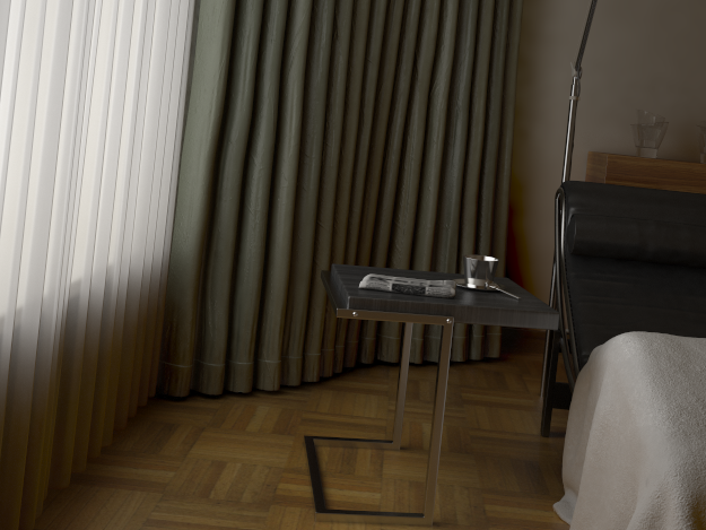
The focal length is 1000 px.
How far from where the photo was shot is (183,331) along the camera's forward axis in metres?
3.19

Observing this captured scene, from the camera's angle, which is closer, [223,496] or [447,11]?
[223,496]

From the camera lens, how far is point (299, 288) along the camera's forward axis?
11.2 feet

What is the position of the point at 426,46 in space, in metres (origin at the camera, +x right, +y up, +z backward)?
(0.28, 0.82, -3.72)

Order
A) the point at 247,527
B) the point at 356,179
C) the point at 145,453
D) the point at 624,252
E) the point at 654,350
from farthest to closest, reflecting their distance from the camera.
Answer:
the point at 356,179 → the point at 624,252 → the point at 145,453 → the point at 247,527 → the point at 654,350

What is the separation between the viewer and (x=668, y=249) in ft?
10.2

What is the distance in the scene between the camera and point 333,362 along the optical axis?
3.68 m

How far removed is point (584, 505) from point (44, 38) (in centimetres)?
153

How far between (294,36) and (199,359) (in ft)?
3.56

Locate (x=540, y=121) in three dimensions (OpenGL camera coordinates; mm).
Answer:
(816, 618, -4270)

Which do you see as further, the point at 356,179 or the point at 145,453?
the point at 356,179

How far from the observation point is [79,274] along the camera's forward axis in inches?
90.8

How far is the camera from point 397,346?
3902mm

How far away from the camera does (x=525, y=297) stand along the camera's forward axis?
260 cm

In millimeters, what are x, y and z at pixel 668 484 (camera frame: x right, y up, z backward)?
(580, -399, -1883)

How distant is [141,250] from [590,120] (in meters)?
2.28

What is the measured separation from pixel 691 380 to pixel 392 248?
6.13 ft

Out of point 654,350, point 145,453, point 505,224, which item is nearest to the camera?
point 654,350

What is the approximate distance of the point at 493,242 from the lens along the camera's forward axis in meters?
4.10

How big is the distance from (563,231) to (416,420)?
777 mm

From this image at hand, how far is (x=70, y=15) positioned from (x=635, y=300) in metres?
1.93

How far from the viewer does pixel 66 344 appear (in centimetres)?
233
